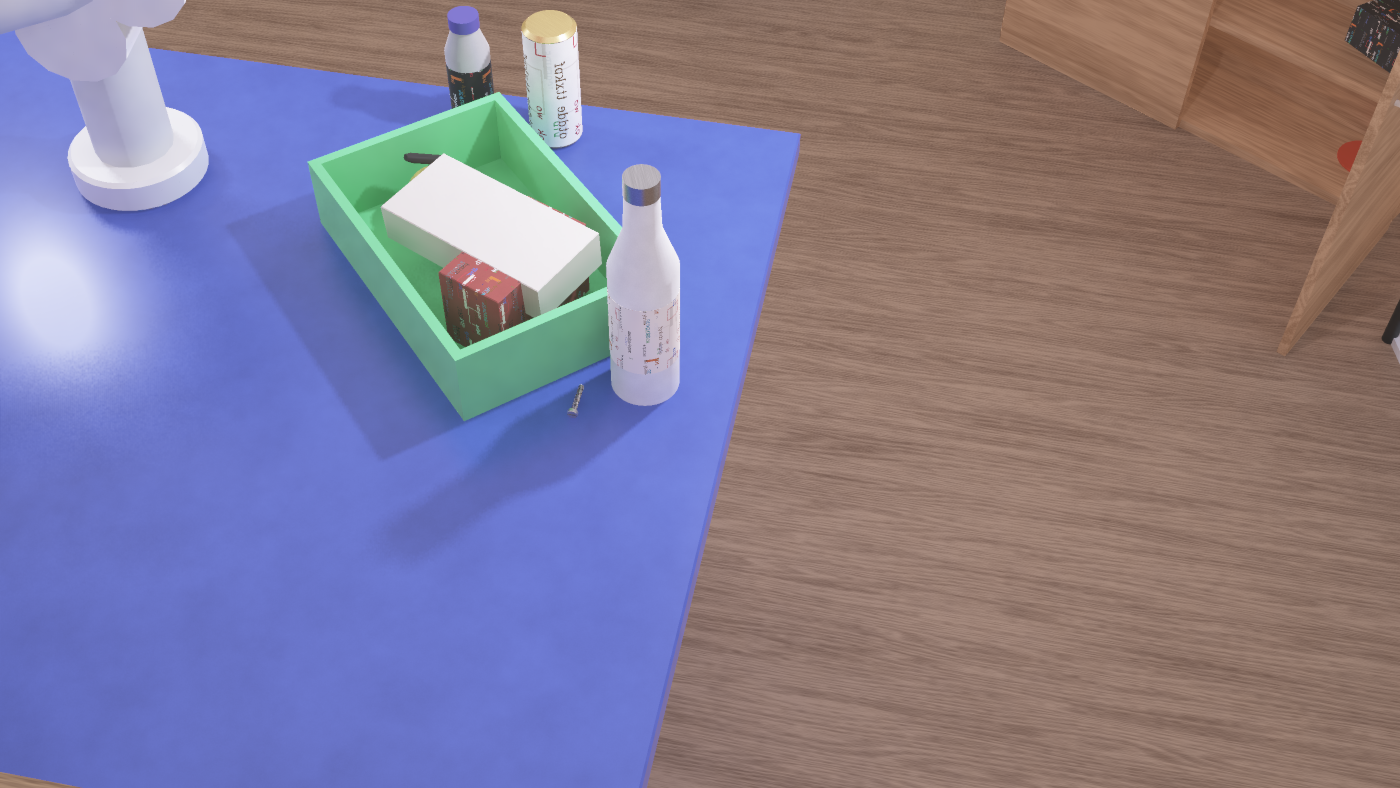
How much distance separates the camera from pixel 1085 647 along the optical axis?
1.98 meters

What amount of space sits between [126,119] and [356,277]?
0.26 meters

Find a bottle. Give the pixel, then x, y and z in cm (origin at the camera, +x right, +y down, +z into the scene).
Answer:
(643, 296), at (-4.5, -7.8, 126.9)

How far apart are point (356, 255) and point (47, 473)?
328 mm

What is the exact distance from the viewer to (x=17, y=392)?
136.8 centimetres

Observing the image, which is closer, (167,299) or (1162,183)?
(167,299)

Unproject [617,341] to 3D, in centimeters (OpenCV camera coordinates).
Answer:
(-6.9, -4.4, 132.1)

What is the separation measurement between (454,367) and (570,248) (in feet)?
0.50

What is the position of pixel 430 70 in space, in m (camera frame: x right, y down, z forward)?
(-0.472, -0.567, 2.770)

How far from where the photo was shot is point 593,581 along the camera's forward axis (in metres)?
1.24

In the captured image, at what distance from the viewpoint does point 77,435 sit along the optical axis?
4.384 feet

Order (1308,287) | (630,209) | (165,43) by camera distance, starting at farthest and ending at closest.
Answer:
(165,43), (1308,287), (630,209)

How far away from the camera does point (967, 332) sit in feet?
7.72

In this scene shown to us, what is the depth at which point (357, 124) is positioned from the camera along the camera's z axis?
1.62m

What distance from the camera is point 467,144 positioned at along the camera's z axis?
1547 mm

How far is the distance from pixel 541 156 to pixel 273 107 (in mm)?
340

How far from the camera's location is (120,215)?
4.998ft
